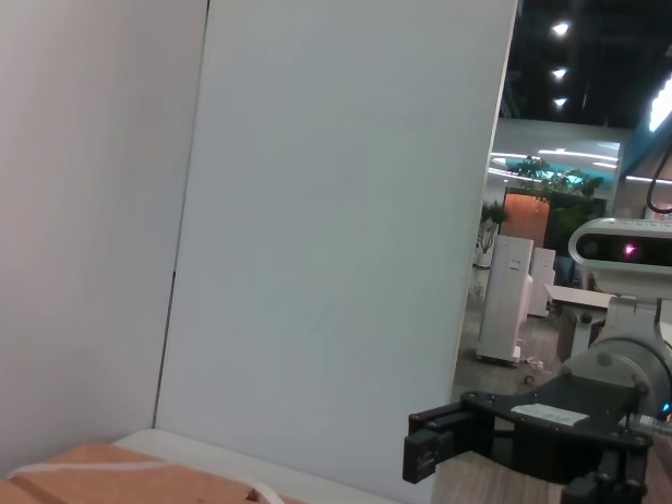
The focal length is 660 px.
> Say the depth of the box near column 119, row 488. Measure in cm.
45 cm
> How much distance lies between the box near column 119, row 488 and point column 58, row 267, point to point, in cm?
34 cm
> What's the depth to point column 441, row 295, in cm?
74 cm
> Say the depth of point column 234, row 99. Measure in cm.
81 cm
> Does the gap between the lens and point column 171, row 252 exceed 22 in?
Yes
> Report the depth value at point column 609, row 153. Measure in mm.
4071 mm
